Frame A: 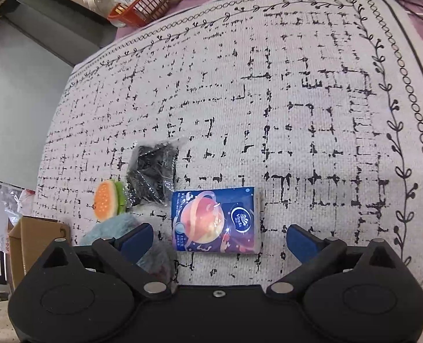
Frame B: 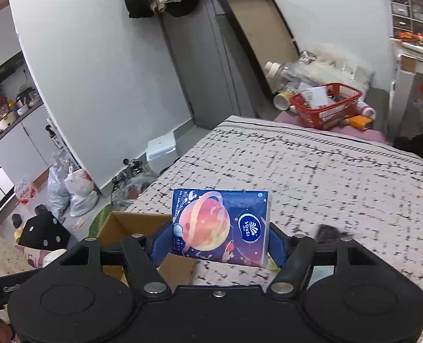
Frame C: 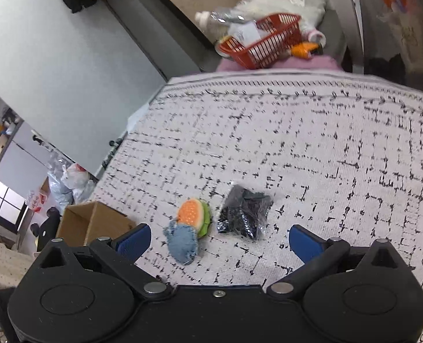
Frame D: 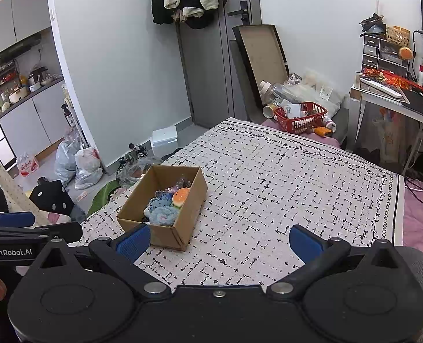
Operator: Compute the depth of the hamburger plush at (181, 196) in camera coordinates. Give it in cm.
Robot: ~51.2 cm
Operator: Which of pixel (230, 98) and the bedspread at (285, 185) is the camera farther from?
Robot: pixel (230, 98)
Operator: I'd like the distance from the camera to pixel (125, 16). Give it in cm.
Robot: ~113.9 cm
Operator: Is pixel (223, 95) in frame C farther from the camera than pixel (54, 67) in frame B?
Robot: no
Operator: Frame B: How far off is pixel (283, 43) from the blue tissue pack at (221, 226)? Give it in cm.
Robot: ~93.5 cm
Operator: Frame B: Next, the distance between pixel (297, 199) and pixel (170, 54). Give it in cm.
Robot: ~145.1 cm
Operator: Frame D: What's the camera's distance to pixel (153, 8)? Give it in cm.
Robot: ~113.7 cm
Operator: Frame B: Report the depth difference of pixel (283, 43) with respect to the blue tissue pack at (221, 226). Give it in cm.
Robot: ~65.8 cm
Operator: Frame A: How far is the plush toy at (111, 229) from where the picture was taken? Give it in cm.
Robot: ~14.5 cm
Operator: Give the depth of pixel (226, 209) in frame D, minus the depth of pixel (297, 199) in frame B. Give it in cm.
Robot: 17.8 cm
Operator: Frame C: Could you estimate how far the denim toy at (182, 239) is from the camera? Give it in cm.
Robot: ~27.8 cm
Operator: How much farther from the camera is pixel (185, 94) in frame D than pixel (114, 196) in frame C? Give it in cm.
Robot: 137.3 cm
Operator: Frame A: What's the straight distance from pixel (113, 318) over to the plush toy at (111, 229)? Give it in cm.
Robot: ~11.6 cm
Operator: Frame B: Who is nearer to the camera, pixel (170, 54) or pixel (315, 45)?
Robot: pixel (315, 45)
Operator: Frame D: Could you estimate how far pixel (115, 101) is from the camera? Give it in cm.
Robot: ~140.0 cm
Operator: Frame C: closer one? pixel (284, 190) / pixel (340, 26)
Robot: pixel (284, 190)
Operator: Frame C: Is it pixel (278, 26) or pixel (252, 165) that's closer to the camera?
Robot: pixel (252, 165)
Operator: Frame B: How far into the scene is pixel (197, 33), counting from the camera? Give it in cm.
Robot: ~114.3 cm
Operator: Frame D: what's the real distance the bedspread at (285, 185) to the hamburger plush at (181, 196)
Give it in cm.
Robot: ~28.9 cm
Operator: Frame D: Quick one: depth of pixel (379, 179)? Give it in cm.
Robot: ~52.1 cm
